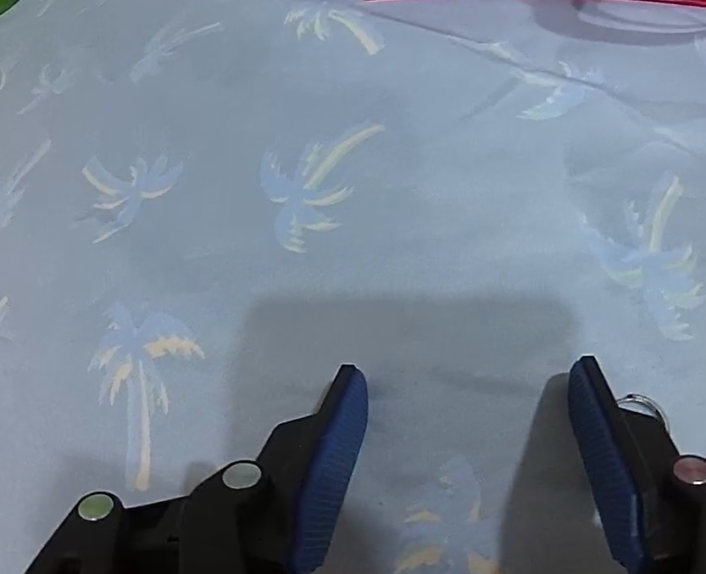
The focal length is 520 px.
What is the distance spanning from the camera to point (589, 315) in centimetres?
12.7

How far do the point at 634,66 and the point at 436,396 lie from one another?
0.14m

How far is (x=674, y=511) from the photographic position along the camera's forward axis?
65 millimetres

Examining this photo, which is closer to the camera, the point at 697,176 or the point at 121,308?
the point at 697,176

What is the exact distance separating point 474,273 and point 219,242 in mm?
81

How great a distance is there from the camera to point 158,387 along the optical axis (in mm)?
146

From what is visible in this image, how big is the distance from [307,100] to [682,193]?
0.14 m

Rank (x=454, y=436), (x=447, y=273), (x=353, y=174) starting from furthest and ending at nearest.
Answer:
(x=353, y=174) > (x=447, y=273) > (x=454, y=436)

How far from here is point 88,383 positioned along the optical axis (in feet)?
0.50

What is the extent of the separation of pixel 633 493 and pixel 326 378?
0.08m

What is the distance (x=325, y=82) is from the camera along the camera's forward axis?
0.626 feet

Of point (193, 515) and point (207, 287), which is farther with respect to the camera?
point (207, 287)

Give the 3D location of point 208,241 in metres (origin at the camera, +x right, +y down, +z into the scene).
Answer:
(-0.048, -0.014, 0.167)

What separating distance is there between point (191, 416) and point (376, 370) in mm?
55

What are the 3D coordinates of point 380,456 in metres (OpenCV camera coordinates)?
(0.006, 0.042, 0.124)

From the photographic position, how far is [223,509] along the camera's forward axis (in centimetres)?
7.7

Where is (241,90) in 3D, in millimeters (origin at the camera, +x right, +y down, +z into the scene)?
(-48, -78, 200)

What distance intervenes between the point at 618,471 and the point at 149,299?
142 mm

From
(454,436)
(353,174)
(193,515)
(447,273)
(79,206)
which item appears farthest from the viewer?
(79,206)

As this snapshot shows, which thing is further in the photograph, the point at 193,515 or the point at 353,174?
the point at 353,174

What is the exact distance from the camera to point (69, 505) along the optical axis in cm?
13.5

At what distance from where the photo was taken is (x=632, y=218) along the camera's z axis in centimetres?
13.7

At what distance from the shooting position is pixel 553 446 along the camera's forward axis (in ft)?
0.38
